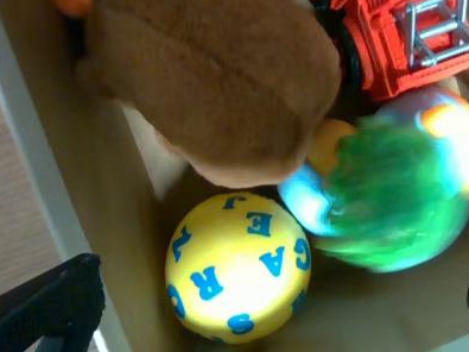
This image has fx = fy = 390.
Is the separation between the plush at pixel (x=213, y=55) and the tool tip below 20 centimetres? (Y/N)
Y.
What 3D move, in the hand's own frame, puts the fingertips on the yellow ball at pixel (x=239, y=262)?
Left by 1.5 centimetres, down by 3.3 centimetres and forward by 4.0 centimetres.
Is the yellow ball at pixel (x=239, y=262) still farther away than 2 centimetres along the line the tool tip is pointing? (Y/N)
Y.
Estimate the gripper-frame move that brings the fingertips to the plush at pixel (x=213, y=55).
Left by 2.1 centimetres, up by 4.2 centimetres and forward by 5.1 centimetres.
